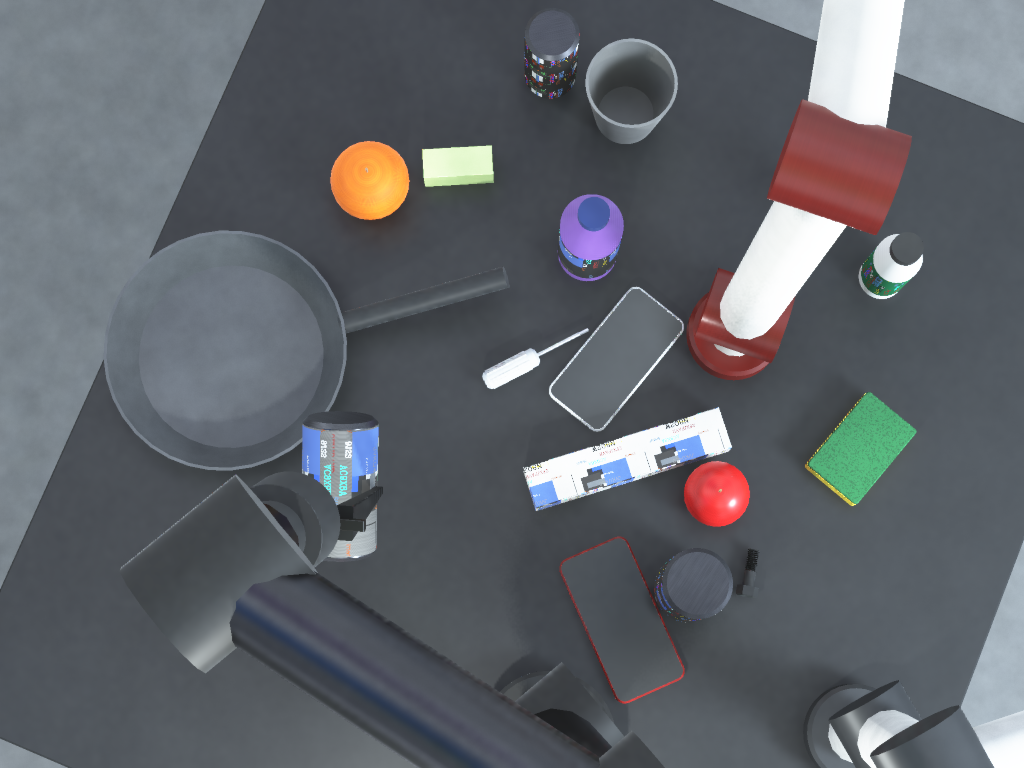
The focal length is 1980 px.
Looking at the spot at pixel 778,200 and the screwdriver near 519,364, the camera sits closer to the spot at pixel 778,200.
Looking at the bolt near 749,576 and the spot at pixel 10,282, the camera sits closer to the bolt near 749,576.
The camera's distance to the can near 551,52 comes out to 190 cm.
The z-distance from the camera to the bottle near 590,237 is 186 cm.
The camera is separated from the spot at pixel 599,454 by 194 cm.
